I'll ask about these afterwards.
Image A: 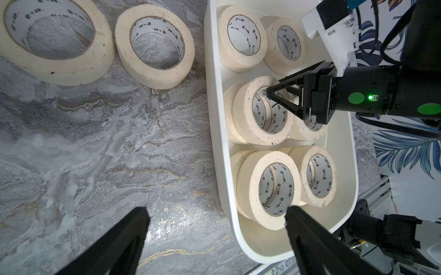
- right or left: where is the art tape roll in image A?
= right
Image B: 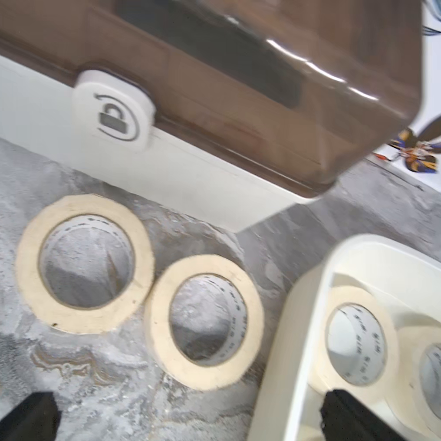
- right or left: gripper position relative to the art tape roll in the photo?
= left
